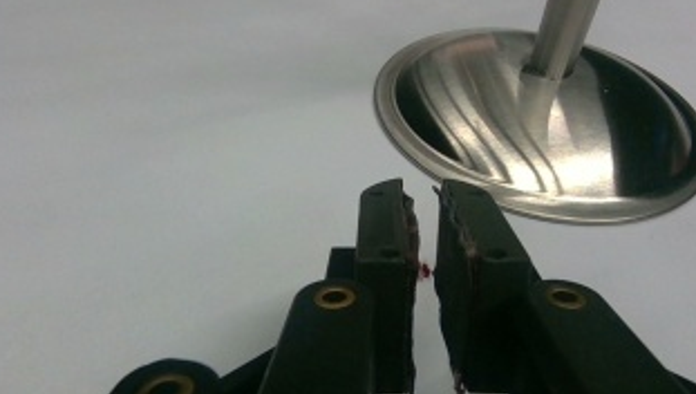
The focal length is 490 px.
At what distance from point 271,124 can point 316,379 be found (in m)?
0.160

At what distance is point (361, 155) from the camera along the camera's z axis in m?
0.192

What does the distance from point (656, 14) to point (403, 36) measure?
0.174m

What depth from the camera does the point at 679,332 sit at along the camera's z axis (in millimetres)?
136

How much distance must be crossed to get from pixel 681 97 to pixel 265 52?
203mm

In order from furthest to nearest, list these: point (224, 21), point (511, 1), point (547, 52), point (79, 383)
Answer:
point (511, 1) > point (224, 21) > point (547, 52) > point (79, 383)

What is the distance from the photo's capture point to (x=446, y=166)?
0.599 ft

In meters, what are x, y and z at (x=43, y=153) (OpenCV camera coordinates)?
(-0.114, -0.016, 0.189)

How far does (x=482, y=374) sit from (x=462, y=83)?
164 millimetres

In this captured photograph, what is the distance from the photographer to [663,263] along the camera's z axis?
155mm

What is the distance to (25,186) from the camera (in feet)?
0.577

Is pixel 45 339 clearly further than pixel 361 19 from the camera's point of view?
No

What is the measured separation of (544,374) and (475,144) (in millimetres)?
139

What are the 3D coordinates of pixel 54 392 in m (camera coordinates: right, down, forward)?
(-0.073, 0.049, 0.123)

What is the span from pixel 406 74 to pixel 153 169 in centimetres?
11.6

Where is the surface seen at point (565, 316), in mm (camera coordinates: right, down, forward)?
(30, 16, 64)

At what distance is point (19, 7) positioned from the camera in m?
0.278

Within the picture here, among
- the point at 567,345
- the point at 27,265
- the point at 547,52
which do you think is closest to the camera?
the point at 567,345

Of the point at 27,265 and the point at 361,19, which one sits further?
the point at 361,19

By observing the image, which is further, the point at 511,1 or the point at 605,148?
the point at 511,1

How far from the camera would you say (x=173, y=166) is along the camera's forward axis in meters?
0.184

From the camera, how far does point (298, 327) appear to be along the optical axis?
0.066m

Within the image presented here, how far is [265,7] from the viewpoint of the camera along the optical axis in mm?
287
